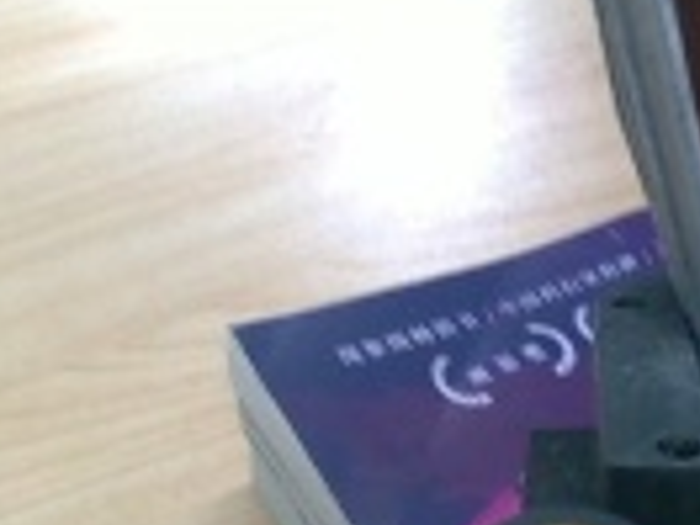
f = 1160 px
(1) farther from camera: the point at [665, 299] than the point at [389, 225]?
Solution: no
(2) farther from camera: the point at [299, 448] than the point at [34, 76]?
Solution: no
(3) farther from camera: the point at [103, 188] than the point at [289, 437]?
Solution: yes
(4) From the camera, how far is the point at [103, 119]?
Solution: 34.9 centimetres from the camera.
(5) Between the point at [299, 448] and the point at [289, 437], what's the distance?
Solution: Somewhere around 0.4 centimetres.
